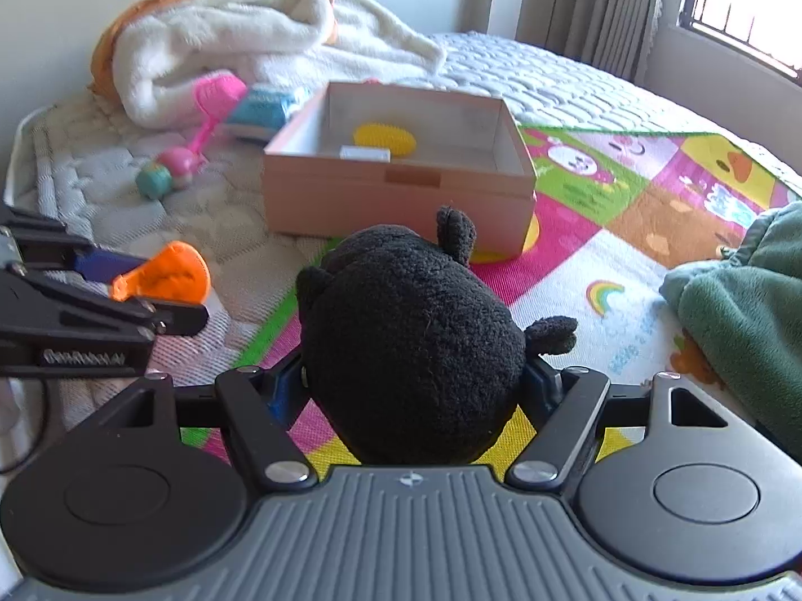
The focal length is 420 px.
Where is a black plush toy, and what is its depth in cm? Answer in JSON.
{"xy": [411, 343], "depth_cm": 9.5}
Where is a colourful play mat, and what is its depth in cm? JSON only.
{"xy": [620, 230], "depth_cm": 37.5}
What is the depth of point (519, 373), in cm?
10.2
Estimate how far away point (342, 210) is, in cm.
30.0
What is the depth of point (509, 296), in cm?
28.2
